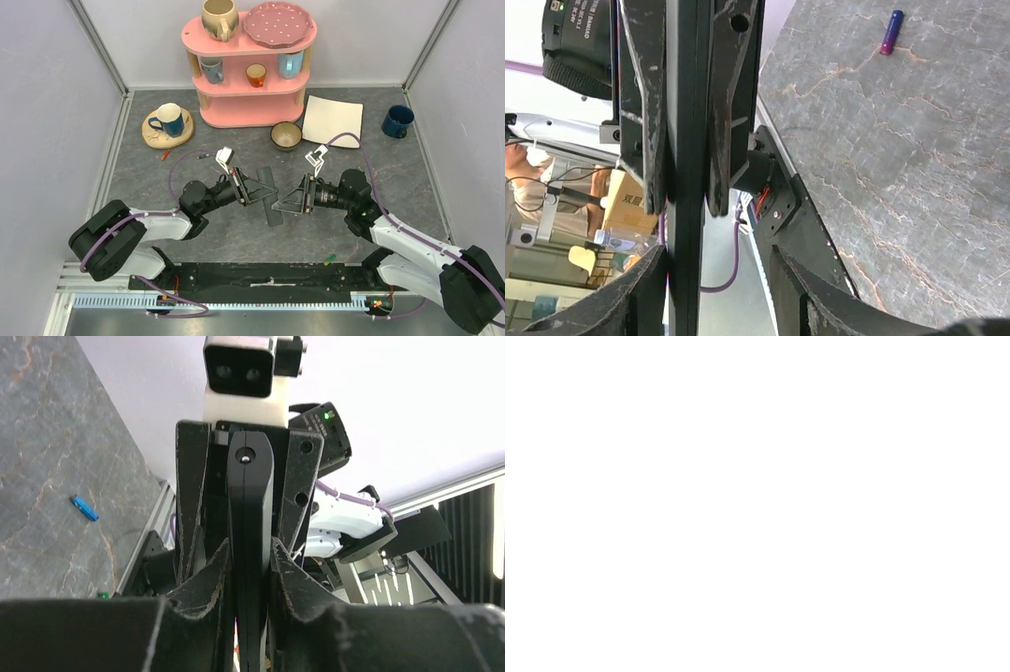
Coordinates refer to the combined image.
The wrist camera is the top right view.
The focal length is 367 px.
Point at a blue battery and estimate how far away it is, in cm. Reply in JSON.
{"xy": [889, 31], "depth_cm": 36.7}
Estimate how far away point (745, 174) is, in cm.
49.8
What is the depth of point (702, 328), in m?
0.627
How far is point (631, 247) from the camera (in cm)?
88.4
